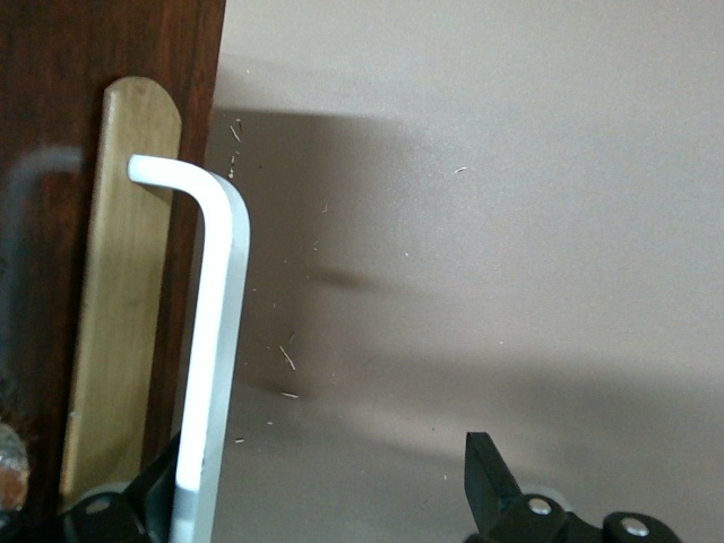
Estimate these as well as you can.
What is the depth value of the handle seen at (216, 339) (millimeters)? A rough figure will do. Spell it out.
One hundred seven millimetres.
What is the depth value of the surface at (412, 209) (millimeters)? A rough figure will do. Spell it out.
Two hundred forty-eight millimetres.
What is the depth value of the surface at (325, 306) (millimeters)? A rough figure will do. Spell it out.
Two hundred sixty-two millimetres.
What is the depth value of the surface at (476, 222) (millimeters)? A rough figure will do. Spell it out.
Two hundred forty millimetres.
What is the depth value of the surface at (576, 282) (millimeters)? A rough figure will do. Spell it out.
Two hundred twenty-nine millimetres.
